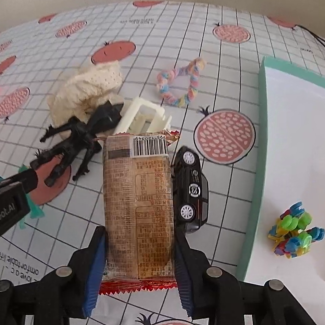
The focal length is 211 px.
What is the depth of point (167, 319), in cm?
14.7
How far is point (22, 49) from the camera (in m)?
0.373
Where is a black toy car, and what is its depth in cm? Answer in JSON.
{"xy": [190, 188], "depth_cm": 15.5}
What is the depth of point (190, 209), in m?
0.148
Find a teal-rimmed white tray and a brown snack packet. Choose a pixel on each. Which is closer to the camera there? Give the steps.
Teal-rimmed white tray: pixel (256, 154), depth ≈ 18.4 cm
Brown snack packet: pixel (139, 203), depth ≈ 11.0 cm
Compare the depths: 11.0 < 18.4
Closer: brown snack packet
